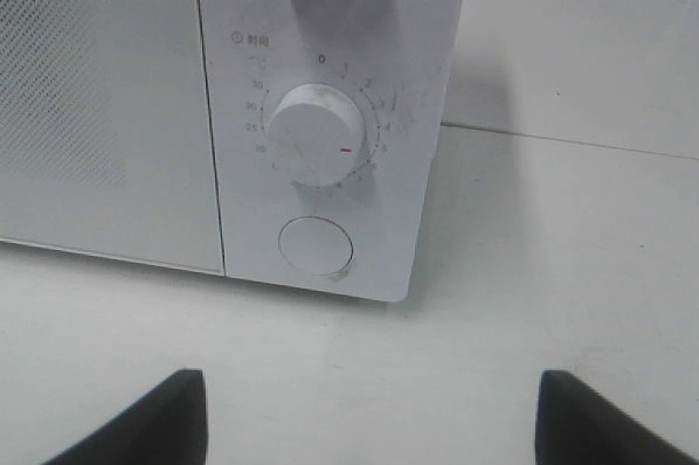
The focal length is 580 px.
1. Would cropping away the left half of the photo leave the part of the microwave seen at (237, 139) in it?
No.
2. Which side of the image centre has room free of the microwave seen at (237, 139), right or left?
Right.
